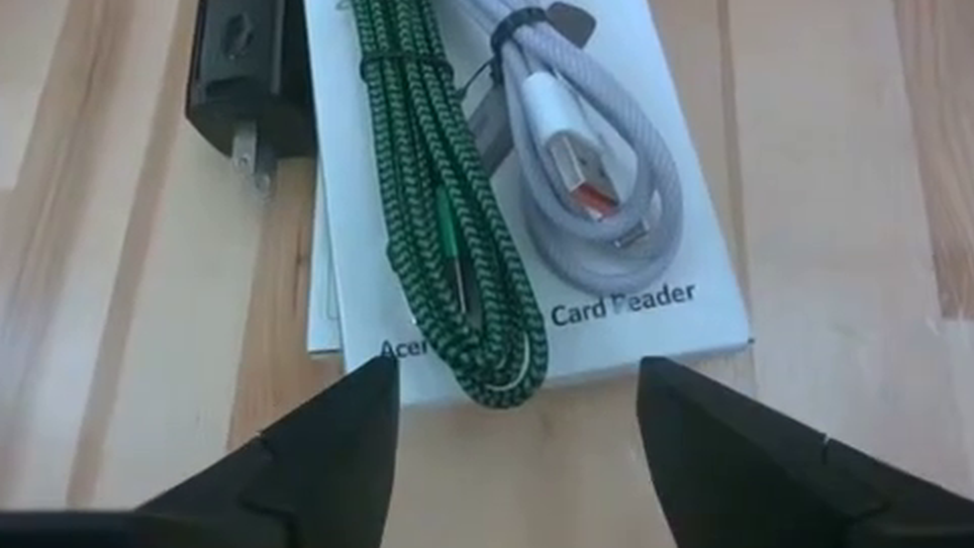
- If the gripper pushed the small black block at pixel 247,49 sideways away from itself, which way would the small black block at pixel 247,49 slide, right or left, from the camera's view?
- left
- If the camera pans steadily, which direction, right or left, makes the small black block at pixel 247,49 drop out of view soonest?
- right
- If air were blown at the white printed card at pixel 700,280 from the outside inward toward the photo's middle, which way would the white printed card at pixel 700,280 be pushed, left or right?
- left
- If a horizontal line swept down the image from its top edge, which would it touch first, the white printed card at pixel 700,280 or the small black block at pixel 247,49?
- the small black block
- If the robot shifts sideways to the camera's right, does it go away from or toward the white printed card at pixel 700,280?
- toward
